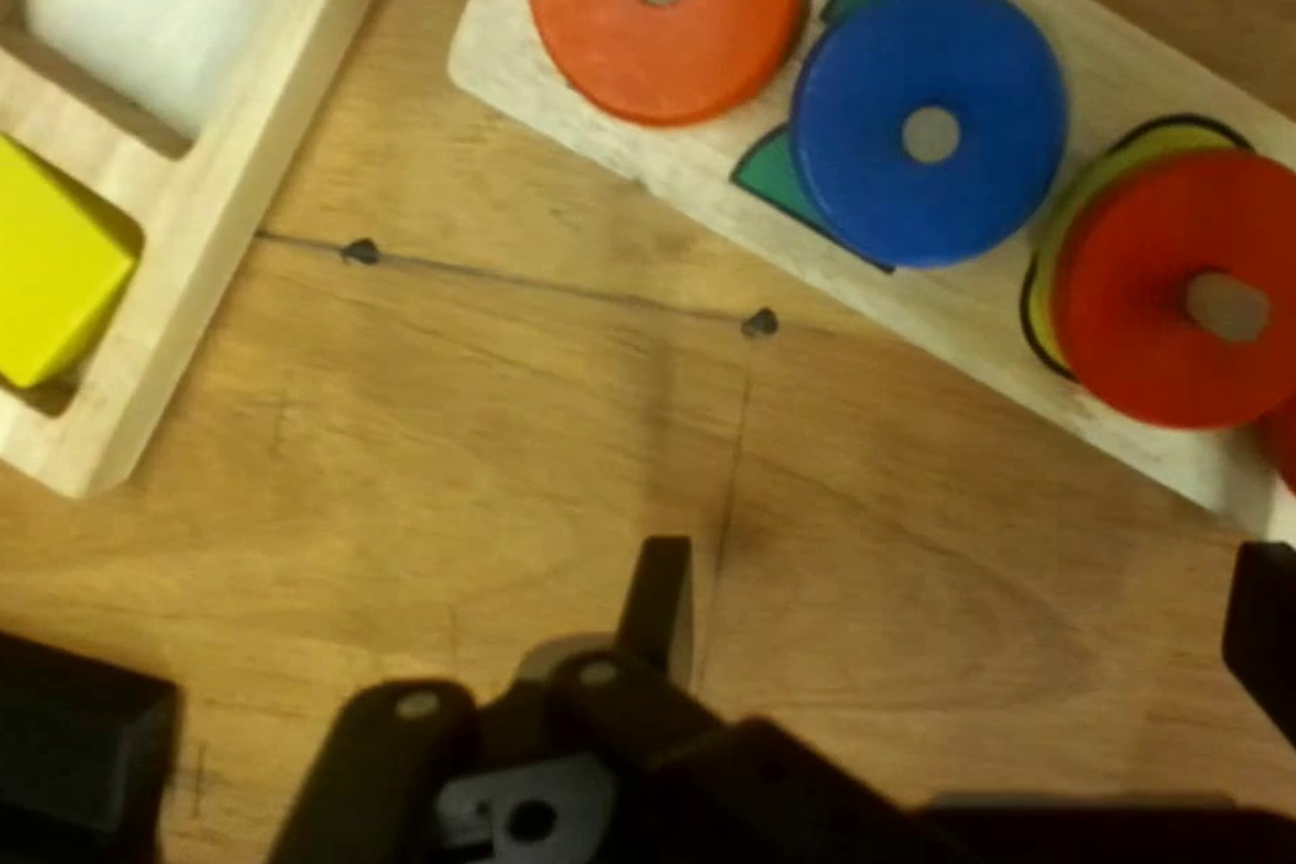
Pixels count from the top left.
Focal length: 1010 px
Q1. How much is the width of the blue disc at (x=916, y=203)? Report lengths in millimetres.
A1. about 37 millimetres

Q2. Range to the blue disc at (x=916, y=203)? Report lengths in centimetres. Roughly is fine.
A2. about 14 centimetres

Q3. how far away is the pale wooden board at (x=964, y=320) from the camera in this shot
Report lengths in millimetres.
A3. about 160 millimetres

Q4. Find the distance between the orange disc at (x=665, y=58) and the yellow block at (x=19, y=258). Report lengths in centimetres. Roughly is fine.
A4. about 11 centimetres

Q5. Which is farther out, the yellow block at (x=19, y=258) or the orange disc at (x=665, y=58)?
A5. the yellow block

